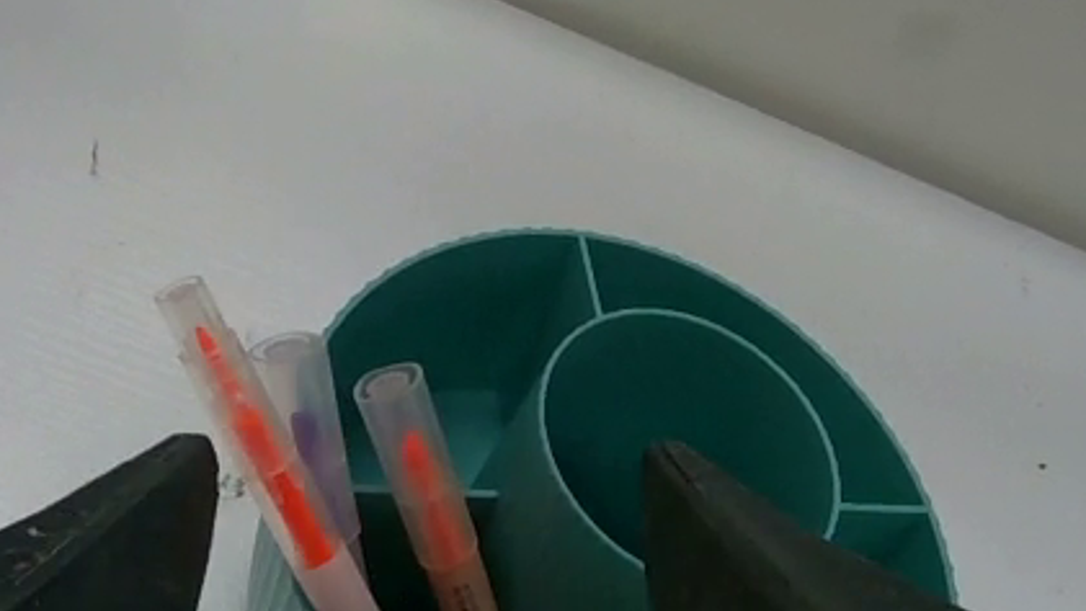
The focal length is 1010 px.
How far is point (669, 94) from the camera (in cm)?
46.7
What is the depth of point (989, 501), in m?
0.370
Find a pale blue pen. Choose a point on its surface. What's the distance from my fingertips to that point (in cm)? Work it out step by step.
Where the fingertips would meet: pixel (422, 457), depth ≈ 14.9 cm
Pale blue pen: pixel (295, 367), depth ≈ 17.1 cm
Ahead = object depth − fingertip depth = 17.1 − 14.9 = 2.2 cm
Right of the fingertips ≈ -2.2 cm
Down from the fingertips ≈ -1.3 cm
Distance = √(ahead² + right² + down²) = √(2.2² + (-2.2)² + (-1.3)²) = 3.4 cm
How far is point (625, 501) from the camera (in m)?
0.249
